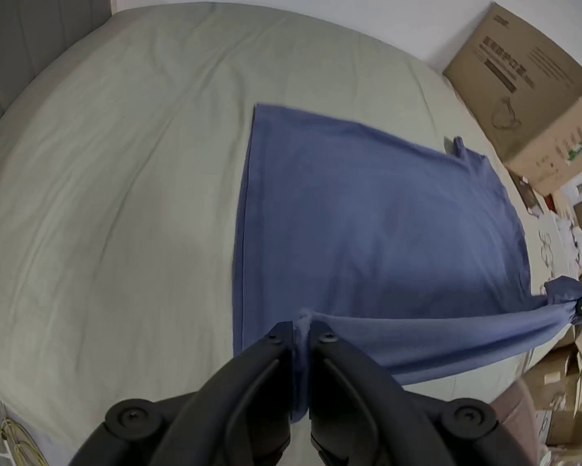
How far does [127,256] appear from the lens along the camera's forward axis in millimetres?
204

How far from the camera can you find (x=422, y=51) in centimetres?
72.3

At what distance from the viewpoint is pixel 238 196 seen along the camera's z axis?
0.854ft

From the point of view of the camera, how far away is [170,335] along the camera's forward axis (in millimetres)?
188

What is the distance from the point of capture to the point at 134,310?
18.7 centimetres

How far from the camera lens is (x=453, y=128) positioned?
0.502 m

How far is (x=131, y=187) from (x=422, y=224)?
1.306ft

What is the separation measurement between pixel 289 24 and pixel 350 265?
0.749 metres

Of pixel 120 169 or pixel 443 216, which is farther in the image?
pixel 443 216

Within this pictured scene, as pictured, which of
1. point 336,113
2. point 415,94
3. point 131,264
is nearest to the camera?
point 131,264

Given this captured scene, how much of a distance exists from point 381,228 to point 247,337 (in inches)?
8.23

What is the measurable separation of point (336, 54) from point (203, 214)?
560mm

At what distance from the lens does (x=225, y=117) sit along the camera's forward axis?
30.5 centimetres

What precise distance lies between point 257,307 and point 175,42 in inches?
23.23

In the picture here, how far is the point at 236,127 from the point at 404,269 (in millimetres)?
298

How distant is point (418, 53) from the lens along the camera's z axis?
28.95 inches

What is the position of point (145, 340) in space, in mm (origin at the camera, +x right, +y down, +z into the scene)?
(-139, 102, 179)

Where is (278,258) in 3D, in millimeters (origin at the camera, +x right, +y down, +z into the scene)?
(-13, 27, 243)

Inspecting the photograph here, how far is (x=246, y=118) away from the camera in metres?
0.312

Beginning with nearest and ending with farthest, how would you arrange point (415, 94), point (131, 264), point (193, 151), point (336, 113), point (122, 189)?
point (131, 264), point (122, 189), point (193, 151), point (336, 113), point (415, 94)

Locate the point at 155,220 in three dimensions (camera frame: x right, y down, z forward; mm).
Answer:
(-147, -13, 225)

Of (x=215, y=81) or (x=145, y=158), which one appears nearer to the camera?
(x=145, y=158)

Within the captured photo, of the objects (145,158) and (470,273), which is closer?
(145,158)
